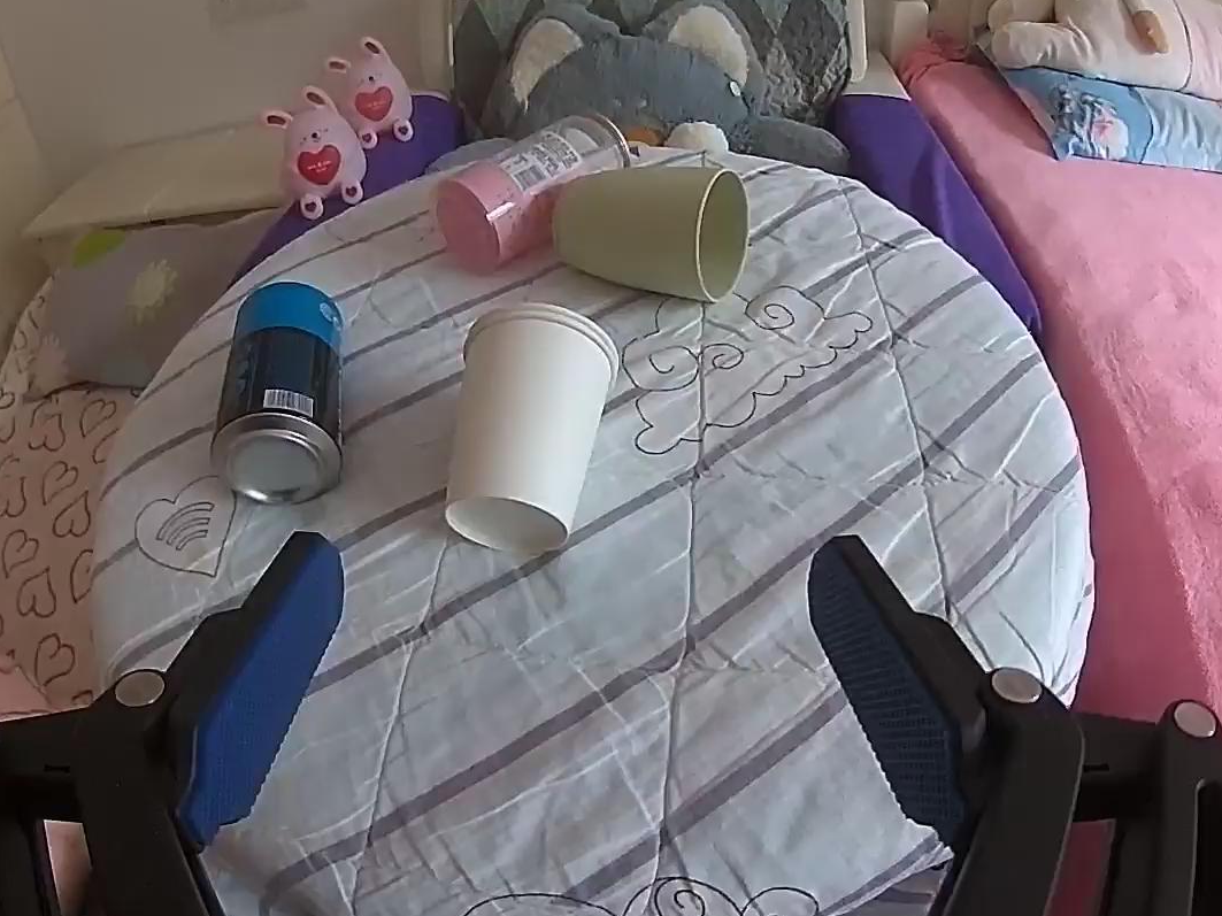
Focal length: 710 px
<question>Cropping away the lower part of the picture bit by bit, which of the green cup located at (671, 229) or the grey plush is the last to remain? Answer in JSON.</question>
<answer>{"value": "the grey plush"}</answer>
<question>Of the statements the grey plush is nearer or the white paper cup located at (537, 363) is nearer, regarding closeness to the lens, which one holds? Answer in JSON.</question>
<answer>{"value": "the white paper cup is nearer"}</answer>
<question>First claim: the white paper cup located at (537, 363) is not nearer the camera than the grey plush. Second claim: the grey plush is not nearer the camera than the white paper cup located at (537, 363). Which is accurate, the first claim or the second claim? Answer in JSON.</question>
<answer>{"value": "the second claim"}</answer>
